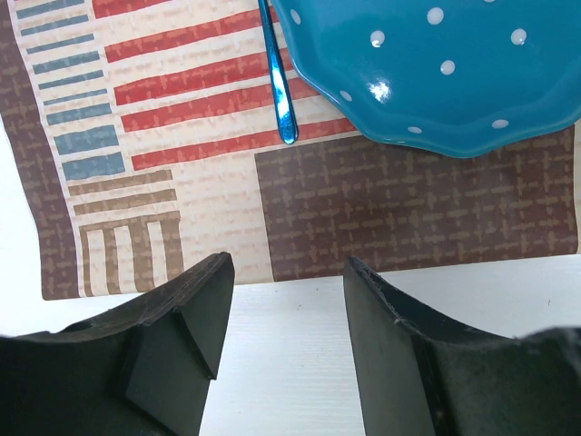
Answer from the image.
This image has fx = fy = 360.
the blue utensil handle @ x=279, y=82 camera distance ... 0.209 m.
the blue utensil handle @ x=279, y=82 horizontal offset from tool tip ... Left: 0.006 m.
